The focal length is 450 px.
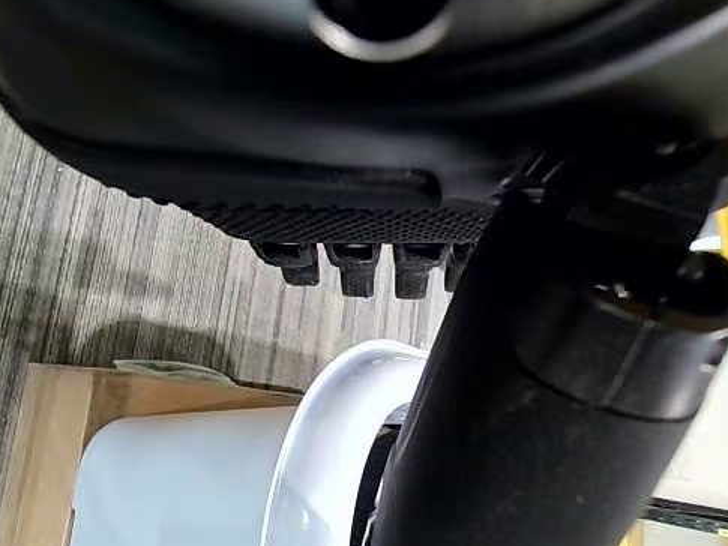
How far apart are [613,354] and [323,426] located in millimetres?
148

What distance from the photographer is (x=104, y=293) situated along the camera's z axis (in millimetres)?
521

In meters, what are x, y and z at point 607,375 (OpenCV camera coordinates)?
(0.033, 0.014, 0.059)

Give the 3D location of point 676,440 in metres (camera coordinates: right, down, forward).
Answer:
(0.046, 0.025, 0.062)

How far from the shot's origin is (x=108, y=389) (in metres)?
0.377

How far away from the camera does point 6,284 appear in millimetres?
462

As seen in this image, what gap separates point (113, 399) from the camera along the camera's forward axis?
376 millimetres

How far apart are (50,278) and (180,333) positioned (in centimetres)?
14.6

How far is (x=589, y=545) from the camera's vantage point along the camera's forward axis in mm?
67

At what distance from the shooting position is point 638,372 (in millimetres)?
58

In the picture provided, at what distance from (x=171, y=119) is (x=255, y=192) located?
15mm

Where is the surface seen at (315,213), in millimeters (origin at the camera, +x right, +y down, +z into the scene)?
(-8, -10, 80)

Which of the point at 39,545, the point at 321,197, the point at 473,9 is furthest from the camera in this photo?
the point at 39,545

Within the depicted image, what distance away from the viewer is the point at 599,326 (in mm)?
58

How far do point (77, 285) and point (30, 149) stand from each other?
0.139 metres

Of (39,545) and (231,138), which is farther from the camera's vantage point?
(39,545)

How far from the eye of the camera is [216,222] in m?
0.090

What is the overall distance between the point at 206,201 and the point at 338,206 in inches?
0.78

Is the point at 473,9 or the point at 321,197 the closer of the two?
the point at 473,9

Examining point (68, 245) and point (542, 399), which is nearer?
point (542, 399)

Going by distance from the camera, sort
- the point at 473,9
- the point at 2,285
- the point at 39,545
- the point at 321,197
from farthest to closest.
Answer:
the point at 2,285, the point at 39,545, the point at 321,197, the point at 473,9

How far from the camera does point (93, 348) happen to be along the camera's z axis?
1.667 feet

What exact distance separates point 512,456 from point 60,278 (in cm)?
54.2
